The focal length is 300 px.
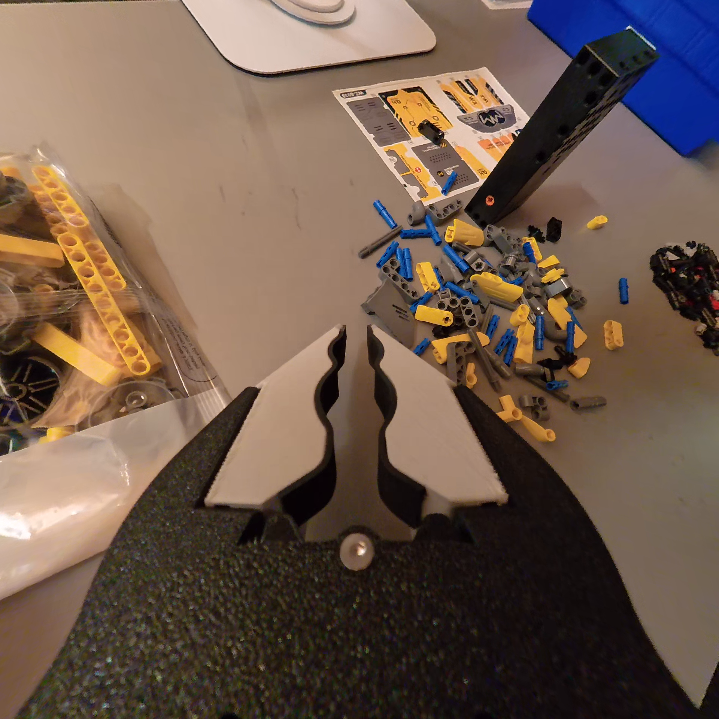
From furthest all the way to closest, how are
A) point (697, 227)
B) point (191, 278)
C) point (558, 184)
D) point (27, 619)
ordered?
1. point (697, 227)
2. point (558, 184)
3. point (191, 278)
4. point (27, 619)

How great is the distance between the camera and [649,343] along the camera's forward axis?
9.54 inches

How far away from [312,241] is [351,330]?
67mm

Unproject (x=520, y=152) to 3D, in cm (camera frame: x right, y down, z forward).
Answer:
(10.2, -13.1, 19.1)

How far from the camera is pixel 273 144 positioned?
8.57 inches

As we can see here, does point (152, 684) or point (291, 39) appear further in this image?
point (291, 39)

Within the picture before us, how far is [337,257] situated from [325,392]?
0.13m

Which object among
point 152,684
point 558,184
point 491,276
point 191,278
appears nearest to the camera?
point 152,684

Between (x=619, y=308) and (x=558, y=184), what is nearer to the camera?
(x=619, y=308)

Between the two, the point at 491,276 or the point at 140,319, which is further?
the point at 491,276

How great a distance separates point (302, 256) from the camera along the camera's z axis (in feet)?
0.63

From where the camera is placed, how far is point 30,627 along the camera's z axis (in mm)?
112

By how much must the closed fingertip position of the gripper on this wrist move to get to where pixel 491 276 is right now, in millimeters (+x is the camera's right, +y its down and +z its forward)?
(90, -42, 54)

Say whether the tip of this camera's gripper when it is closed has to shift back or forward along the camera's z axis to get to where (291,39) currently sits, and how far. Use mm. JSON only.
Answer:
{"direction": "forward", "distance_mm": 103}

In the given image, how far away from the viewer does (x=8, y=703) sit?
105 mm

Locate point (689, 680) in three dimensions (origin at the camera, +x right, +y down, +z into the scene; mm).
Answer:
(177, 172, 162)

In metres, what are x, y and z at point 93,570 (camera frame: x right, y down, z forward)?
(-0.106, 0.085, 0.121)

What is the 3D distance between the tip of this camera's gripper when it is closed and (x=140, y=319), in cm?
10.7

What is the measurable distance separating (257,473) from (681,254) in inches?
16.15

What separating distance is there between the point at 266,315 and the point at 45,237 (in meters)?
0.10

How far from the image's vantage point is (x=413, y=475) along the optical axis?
0.07 meters

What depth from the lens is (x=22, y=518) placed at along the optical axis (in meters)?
0.11

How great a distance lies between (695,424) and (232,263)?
34.5 centimetres

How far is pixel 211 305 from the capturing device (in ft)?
0.55

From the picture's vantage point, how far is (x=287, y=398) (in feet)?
0.30

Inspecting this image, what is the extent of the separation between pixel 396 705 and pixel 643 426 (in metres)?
0.26

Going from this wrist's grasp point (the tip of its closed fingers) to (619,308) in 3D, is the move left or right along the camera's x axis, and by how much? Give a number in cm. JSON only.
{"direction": "right", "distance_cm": 21.3}
